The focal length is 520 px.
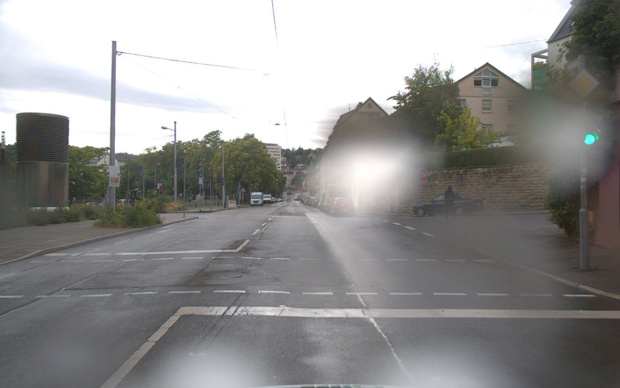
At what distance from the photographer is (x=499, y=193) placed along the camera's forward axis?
1363 inches

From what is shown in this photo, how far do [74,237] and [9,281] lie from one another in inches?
344

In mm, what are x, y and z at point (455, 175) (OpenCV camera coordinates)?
(9899, -1033, 36815)

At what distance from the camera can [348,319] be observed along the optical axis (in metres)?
6.64

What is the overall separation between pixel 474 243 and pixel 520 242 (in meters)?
1.31

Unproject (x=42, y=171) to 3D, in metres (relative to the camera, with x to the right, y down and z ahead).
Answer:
(-14.23, -0.94, 27.19)

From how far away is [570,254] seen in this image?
1241 centimetres

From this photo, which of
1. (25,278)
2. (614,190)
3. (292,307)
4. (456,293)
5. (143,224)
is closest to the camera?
(292,307)

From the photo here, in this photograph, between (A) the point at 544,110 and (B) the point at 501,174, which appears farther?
(B) the point at 501,174

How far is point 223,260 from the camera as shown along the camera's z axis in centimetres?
1201

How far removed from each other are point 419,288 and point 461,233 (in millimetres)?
11228

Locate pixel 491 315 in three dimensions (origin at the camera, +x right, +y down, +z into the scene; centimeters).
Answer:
(234, 157, 692)

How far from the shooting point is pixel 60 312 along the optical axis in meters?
7.12

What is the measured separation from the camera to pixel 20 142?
27770mm

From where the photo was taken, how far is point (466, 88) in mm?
64687

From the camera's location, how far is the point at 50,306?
755 cm

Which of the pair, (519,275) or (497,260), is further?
(497,260)

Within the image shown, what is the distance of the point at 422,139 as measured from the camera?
41.8 metres

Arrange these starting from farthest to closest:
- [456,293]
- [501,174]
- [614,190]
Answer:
[501,174] > [614,190] > [456,293]

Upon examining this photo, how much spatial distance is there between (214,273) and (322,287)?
100 inches

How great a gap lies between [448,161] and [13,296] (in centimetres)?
3283

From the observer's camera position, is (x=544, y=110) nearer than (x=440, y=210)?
Yes

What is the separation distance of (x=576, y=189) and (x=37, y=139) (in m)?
25.3
